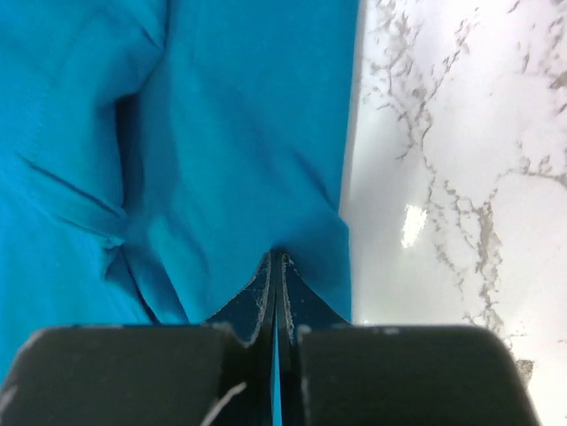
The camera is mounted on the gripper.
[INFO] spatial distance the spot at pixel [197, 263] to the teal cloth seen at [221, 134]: 58 mm.
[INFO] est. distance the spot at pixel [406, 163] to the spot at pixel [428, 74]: 32 mm.
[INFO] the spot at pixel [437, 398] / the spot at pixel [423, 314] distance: 126 mm.
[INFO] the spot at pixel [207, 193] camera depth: 148 mm.
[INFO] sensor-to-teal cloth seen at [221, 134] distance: 141 mm.
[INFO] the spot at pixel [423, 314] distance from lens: 144 mm.
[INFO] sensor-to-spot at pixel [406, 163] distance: 131 mm.
